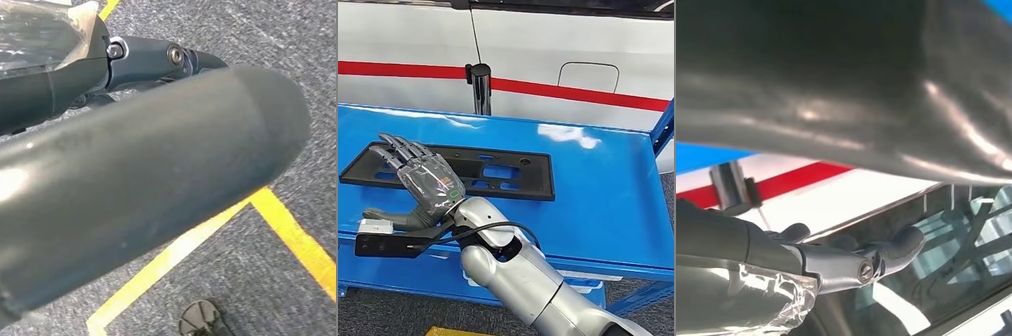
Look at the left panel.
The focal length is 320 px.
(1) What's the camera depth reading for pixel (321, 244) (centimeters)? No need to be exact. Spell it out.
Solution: twenty-three centimetres
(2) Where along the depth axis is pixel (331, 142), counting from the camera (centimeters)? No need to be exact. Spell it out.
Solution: twenty-four centimetres
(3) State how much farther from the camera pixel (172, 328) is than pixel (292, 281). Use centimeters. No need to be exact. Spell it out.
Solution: four centimetres
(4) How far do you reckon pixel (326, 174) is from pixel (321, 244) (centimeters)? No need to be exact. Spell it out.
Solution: five centimetres
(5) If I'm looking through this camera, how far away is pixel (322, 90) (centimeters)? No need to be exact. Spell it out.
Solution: twenty-five centimetres
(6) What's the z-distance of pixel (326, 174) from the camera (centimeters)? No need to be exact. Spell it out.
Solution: twenty-four centimetres
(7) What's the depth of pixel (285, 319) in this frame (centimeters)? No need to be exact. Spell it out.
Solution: twenty-four centimetres
